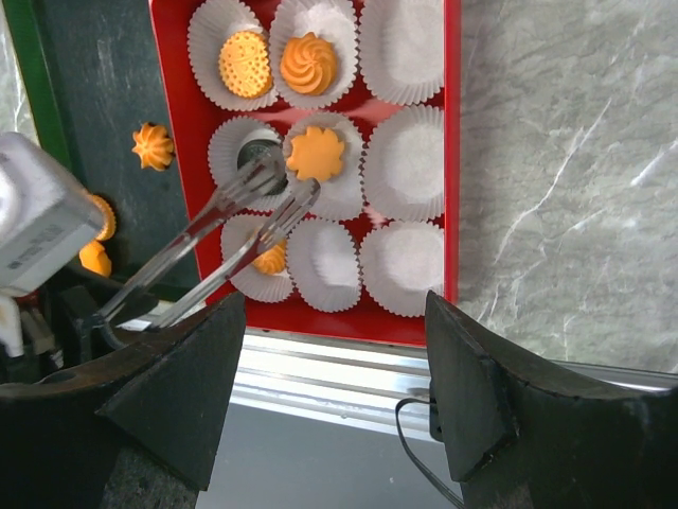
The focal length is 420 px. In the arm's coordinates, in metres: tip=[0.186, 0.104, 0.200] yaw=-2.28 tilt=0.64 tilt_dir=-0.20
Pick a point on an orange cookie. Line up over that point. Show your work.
Orange cookie: at (244, 57)
Where the gripper would land: (426, 203)
Offset right in the image ≈ -0.144 m
Offset up in the image ≈ 0.105 m
Image right, in the arm's axes = (cos(yaw), sin(yaw)) = (cos(-2.28), sin(-2.28)) = (-0.651, -0.759)
Image up, in the arm's axes = (-sin(yaw), cos(yaw)) = (0.759, -0.651)
Move = offset right × image right + offset up × image up = -0.144 × (-0.651, -0.759) + 0.105 × (0.759, -0.651) = (0.173, 0.041) m
Goal = tip + move = (0.186, 0.104) + (0.173, 0.041) = (0.359, 0.145) m
Length of the move = √(0.173² + 0.041²) = 0.178 m
Already lined up (within 0.02 m)? 0.178 ≥ 0.02, so no
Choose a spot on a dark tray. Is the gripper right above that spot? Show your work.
Dark tray: at (86, 52)
Where the gripper would land: (426, 203)
Offset right in the image ≈ -0.323 m
Offset up in the image ≈ 0.120 m
Image right, in the arm's axes = (cos(yaw), sin(yaw)) = (cos(-2.28), sin(-2.28)) = (-0.651, -0.759)
Image up, in the arm's axes = (-sin(yaw), cos(yaw)) = (0.759, -0.651)
Move = offset right × image right + offset up × image up = -0.323 × (-0.651, -0.759) + 0.120 × (0.759, -0.651) = (0.301, 0.167) m
Goal = tip + move = (0.186, 0.104) + (0.301, 0.167) = (0.487, 0.271) m
Length of the move = √(0.301² + 0.167²) = 0.344 m
Lined up (within 0.02 m)? 0.344 ≥ 0.02, so no
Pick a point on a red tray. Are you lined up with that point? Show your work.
Red tray: at (196, 117)
Where the gripper would land: (426, 203)
Offset right in the image ≈ -0.178 m
Offset up in the image ≈ 0.062 m
Image right, in the arm's axes = (cos(yaw), sin(yaw)) = (cos(-2.28), sin(-2.28)) = (-0.651, -0.759)
Image up, in the arm's axes = (-sin(yaw), cos(yaw)) = (0.759, -0.651)
Move = offset right × image right + offset up × image up = -0.178 × (-0.651, -0.759) + 0.062 × (0.759, -0.651) = (0.163, 0.095) m
Goal = tip + move = (0.186, 0.104) + (0.163, 0.095) = (0.349, 0.199) m
Length of the move = √(0.163² + 0.095²) = 0.189 m
Lined up (within 0.02 m)? 0.189 ≥ 0.02, so no
